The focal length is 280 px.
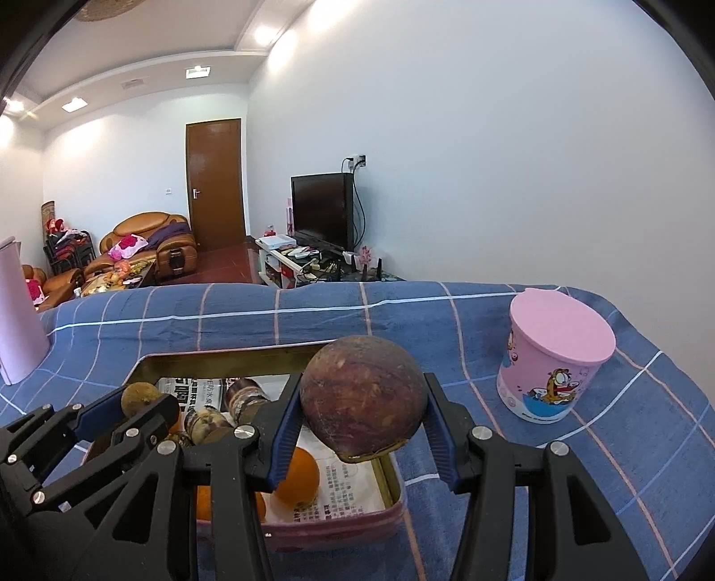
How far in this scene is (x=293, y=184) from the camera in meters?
1.90

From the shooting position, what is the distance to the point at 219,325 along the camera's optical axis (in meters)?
0.26

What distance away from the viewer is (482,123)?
0.80 metres

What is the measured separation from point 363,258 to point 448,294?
1.17 meters

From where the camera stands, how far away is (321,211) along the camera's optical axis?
1.67 meters

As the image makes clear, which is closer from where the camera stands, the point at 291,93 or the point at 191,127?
the point at 291,93

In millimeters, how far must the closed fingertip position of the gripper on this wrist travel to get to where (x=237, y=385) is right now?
115

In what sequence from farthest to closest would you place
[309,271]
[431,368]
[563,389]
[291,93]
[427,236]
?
[291,93]
[309,271]
[427,236]
[431,368]
[563,389]

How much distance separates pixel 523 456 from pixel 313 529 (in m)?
0.09

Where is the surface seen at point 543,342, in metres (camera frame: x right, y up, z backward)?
(0.129, -0.024, -0.162)

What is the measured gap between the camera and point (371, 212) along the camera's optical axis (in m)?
1.50

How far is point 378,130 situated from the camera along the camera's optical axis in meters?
1.27

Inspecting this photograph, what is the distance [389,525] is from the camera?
102 millimetres

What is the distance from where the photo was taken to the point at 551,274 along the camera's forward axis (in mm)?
770

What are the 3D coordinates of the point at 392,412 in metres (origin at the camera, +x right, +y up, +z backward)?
(0.010, -0.034, -0.084)

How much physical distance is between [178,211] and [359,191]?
3.30m

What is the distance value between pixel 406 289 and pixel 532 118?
2.956ft

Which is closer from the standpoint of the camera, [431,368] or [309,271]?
[431,368]

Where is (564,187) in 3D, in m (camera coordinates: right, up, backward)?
(0.656, 0.389, -0.641)

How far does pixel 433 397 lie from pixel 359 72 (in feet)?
6.11

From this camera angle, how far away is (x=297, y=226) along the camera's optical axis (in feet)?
6.62

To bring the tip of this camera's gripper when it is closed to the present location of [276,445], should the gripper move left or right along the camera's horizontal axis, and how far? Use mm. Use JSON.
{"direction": "left", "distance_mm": 25}

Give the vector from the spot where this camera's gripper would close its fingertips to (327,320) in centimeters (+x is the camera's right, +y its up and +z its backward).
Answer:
(-3.4, 2.5, -13.7)

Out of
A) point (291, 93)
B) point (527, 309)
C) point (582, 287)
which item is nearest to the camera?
point (527, 309)

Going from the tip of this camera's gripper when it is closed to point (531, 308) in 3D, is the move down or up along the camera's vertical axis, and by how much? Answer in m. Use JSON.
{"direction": "up", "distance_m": 0.036}

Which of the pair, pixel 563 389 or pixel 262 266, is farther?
pixel 262 266

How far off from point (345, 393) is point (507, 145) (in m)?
1.06
